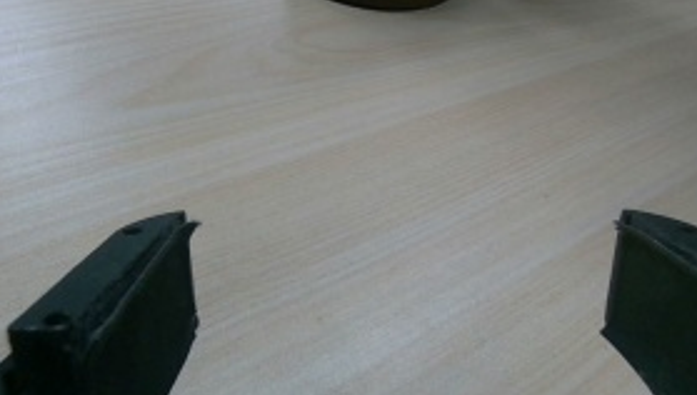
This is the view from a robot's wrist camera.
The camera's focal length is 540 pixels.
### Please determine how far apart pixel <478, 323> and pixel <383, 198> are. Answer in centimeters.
5.5 cm

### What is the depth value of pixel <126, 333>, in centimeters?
7.1 cm

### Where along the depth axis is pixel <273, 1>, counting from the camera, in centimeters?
28.0 cm

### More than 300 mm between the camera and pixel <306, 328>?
No

